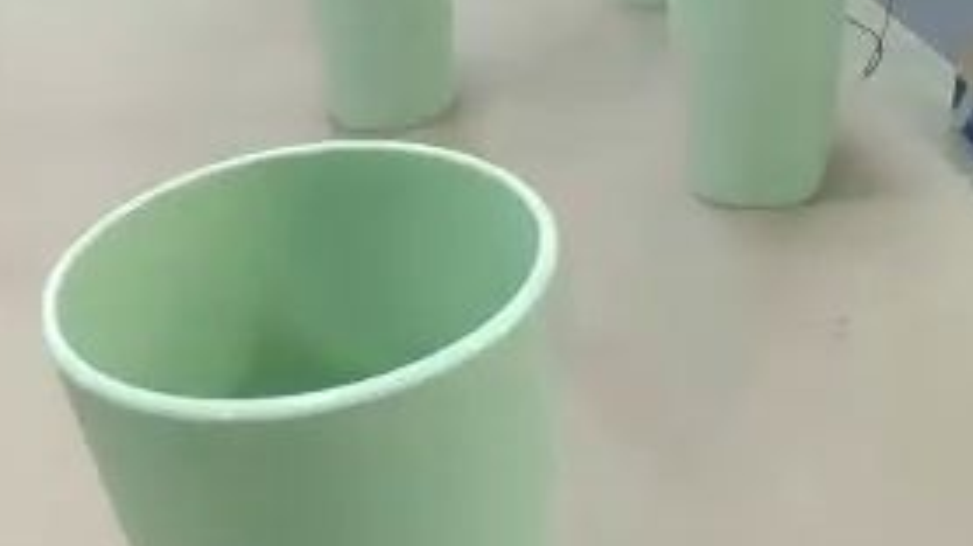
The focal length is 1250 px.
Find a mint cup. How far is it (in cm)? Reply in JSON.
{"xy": [299, 341], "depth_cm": 26.4}
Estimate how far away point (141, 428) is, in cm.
18.5
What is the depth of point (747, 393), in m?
0.429
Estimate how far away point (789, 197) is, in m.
0.533
